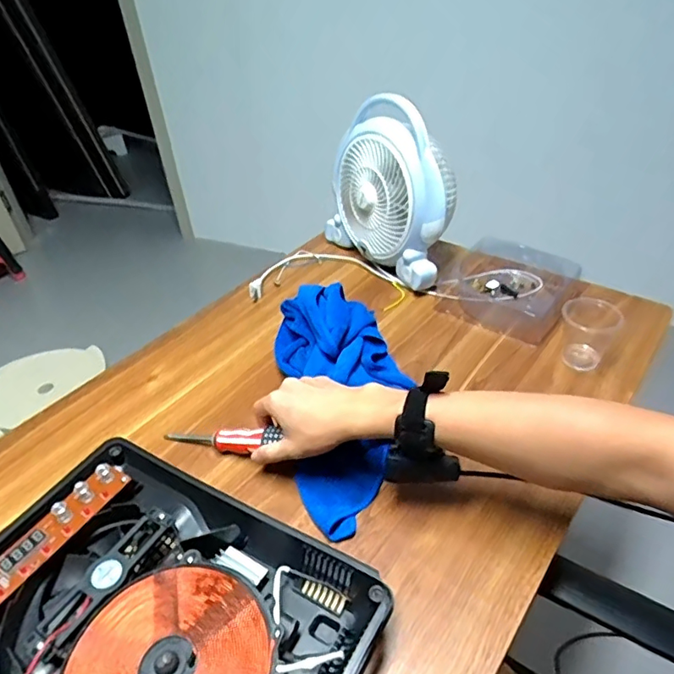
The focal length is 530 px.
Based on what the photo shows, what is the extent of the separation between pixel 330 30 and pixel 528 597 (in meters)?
1.441

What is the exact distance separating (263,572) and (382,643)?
11.6cm

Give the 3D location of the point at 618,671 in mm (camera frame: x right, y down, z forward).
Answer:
(349, 415, 653)

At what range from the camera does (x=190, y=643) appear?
16.00 inches

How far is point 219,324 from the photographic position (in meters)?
0.832

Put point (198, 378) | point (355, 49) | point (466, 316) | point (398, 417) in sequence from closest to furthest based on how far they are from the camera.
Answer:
point (398, 417), point (198, 378), point (466, 316), point (355, 49)

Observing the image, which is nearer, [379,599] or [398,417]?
[379,599]

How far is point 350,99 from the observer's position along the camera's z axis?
60.58 inches

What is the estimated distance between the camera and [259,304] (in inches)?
34.31

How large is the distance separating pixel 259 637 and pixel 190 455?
10.26 inches

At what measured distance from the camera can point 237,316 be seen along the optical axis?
85.1cm

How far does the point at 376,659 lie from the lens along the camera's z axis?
1.413ft

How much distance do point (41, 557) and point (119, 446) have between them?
127 millimetres

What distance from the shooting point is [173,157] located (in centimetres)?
264.9

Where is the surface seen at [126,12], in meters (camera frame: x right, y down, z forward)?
(-0.913, -1.409, 2.331)

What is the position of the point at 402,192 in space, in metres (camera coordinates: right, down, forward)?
(0.101, -0.223, 0.823)

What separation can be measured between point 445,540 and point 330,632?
139 millimetres

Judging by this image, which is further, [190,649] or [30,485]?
[30,485]

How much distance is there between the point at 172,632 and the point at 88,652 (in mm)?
62

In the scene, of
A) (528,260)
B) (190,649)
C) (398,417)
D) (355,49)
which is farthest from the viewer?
(355,49)

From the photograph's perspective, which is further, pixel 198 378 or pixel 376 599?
pixel 198 378

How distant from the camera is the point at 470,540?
51.2cm

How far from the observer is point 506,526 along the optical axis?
1.717 ft
